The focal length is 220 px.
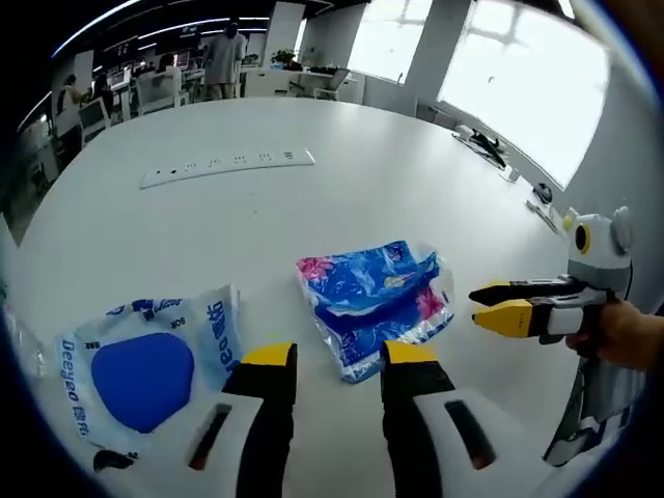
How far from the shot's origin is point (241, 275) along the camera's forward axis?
0.592 feet

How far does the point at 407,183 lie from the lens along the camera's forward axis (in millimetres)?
375

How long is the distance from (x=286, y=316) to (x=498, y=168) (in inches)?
47.65

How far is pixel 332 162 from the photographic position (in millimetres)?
358

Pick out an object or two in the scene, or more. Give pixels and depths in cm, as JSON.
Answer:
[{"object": "long white power strip", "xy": [228, 167], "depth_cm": 28.6}, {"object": "blue floral plastic pack", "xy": [376, 303], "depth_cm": 16.5}, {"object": "white table", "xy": [342, 196], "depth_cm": 29.4}]

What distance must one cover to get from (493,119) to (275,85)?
2.71m

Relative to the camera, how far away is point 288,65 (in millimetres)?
2323

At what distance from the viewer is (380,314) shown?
0.555ft

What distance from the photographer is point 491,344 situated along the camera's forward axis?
18.2 centimetres

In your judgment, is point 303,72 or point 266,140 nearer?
point 266,140

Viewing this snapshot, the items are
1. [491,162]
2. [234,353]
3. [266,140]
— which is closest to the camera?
[234,353]

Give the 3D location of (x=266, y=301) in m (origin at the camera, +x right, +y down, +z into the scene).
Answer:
(-0.060, 0.045, 0.171)

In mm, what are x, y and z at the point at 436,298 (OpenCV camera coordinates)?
(98, 52, 201)

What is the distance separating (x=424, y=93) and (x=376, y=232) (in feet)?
9.58

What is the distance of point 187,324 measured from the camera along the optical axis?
5.01 inches

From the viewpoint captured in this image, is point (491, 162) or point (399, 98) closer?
point (491, 162)

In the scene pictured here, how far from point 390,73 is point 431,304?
3.69 meters

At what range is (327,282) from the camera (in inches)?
7.03
